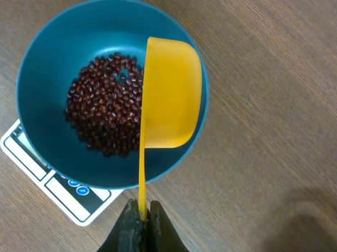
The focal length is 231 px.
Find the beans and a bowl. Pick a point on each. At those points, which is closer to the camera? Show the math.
Beans: pixel (103, 106), depth ~ 25.6 cm
Bowl: pixel (43, 67), depth ~ 22.0 cm
Depths: 22.0 < 25.6
Answer: bowl
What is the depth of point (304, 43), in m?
0.308
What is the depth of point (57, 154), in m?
0.216
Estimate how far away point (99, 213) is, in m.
0.283
